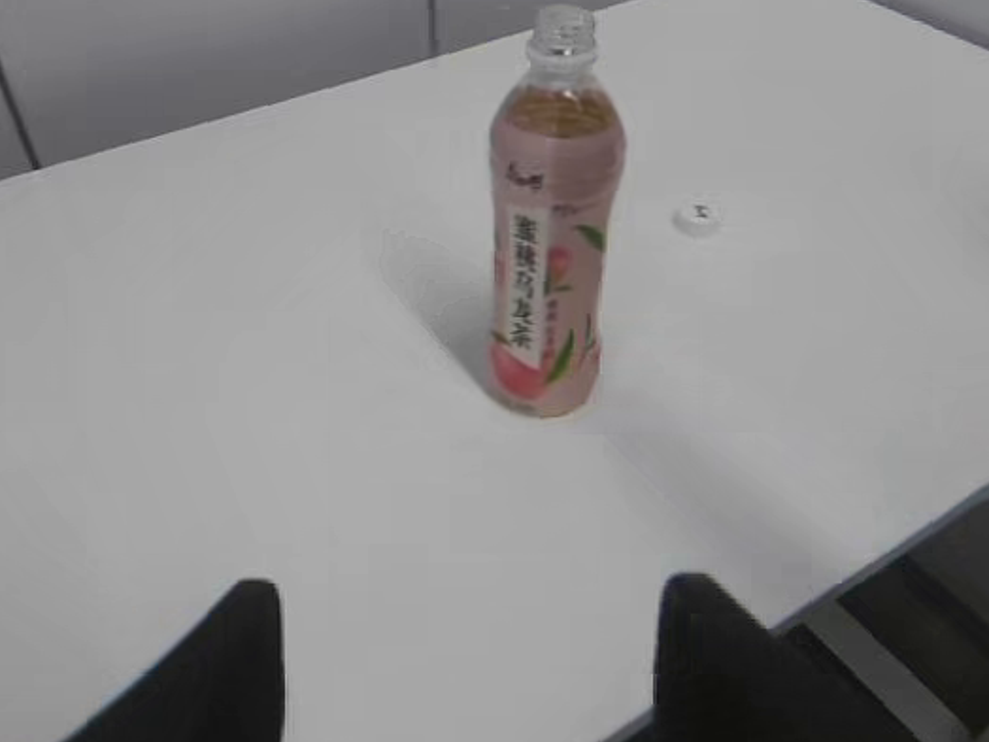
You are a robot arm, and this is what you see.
<question>Which lateral direction should the small white cap at pixel (699, 221) be displaced in so that it is horizontally centred in the frame, the camera remaining stationary?</question>
<answer>left</answer>
<question>In comparison to the bottle, how is the small white cap at pixel (699, 221) placed relative to the camera: closer or farther?</question>
<answer>farther</answer>
<question>Is the bottle under 30 millimeters wide? Return a boolean.</question>
<answer>False</answer>
